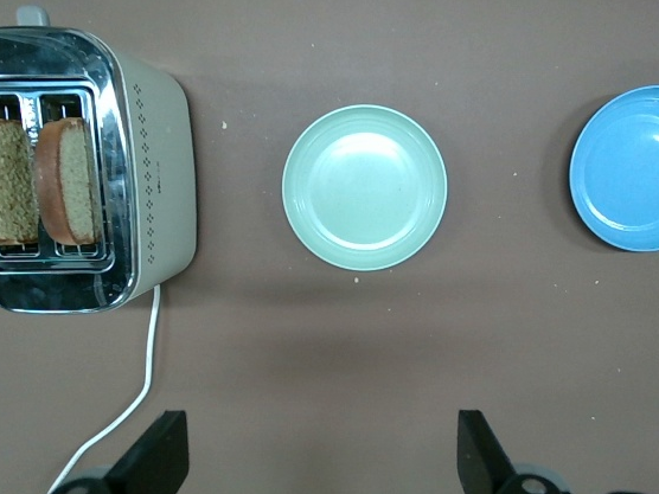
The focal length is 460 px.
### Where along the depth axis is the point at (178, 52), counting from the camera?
56.0 centimeters.

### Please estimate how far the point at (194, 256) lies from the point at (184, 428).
46.2 centimeters.

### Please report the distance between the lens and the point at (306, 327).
60.7 centimeters.

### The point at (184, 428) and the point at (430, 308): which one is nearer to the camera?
The point at (184, 428).

